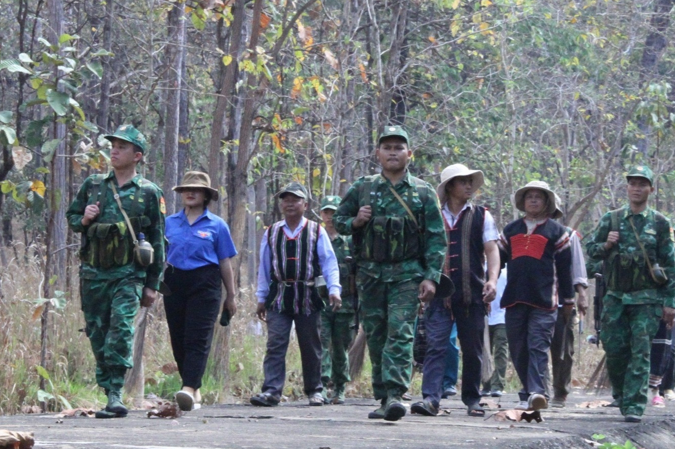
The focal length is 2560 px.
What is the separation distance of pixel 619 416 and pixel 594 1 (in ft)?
93.0

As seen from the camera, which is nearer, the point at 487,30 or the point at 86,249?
the point at 86,249

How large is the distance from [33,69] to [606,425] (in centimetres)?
562

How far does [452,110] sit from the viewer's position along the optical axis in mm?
39815

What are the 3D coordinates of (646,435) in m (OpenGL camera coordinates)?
(2.14, -1.46, -17.69)

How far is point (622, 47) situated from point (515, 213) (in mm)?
9711

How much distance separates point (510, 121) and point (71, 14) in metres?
7.89

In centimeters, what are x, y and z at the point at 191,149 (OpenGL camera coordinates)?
(-328, 169, -5721)

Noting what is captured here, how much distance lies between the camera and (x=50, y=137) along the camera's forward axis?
23643 millimetres

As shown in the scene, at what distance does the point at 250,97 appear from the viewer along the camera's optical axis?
25.7 meters

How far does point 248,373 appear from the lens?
26639mm

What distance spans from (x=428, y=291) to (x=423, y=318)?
286 cm

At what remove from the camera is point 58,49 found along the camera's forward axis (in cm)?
1984

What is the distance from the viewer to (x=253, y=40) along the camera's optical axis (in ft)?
81.1

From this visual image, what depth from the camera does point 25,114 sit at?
4053cm

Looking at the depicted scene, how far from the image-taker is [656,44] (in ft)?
193

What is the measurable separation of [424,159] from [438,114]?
88cm

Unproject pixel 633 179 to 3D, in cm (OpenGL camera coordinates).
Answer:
(227, 35, -1964)

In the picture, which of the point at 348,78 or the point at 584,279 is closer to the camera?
the point at 584,279

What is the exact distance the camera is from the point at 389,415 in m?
16.4

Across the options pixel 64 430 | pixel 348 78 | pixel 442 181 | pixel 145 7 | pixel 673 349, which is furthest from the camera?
pixel 145 7

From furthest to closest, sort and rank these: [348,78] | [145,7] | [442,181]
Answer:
[145,7] → [348,78] → [442,181]

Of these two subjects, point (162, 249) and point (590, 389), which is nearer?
point (162, 249)
